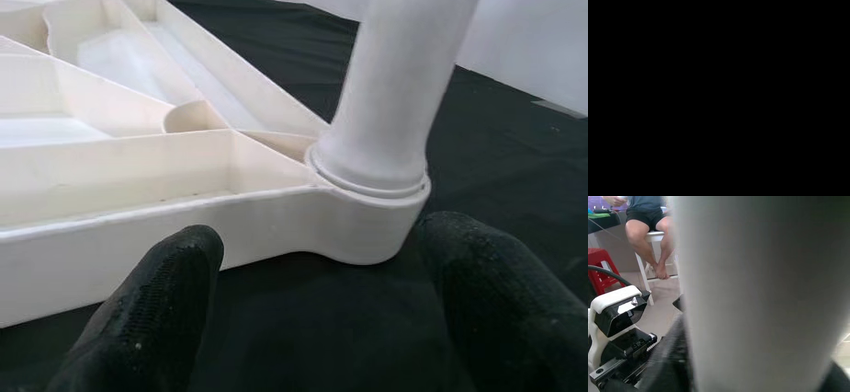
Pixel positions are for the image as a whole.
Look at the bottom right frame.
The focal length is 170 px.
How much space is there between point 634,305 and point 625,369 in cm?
6.7

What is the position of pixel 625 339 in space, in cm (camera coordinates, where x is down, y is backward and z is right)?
(4.9, -16.9, -9.7)

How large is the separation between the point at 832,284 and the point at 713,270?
3.7 centimetres

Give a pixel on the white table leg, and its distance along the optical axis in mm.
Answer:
(760, 298), 52 mm

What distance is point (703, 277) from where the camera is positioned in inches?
2.22

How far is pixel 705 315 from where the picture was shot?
0.060 m

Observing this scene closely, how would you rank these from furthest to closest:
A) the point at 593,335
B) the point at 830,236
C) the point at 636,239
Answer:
the point at 636,239 > the point at 593,335 > the point at 830,236

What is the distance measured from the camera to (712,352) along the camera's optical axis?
2.51 inches

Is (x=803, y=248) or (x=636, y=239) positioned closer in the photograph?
(x=803, y=248)

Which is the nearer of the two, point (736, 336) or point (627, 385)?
point (736, 336)

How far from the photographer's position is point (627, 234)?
99.8cm

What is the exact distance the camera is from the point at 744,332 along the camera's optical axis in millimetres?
57

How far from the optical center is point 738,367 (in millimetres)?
64

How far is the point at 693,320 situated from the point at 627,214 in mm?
1227

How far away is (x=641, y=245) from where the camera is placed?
1.042 m

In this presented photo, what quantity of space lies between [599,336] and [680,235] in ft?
0.516

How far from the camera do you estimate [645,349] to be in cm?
18.0

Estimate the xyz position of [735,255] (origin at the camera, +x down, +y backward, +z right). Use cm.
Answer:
(-1.2, -5.1, 0.5)
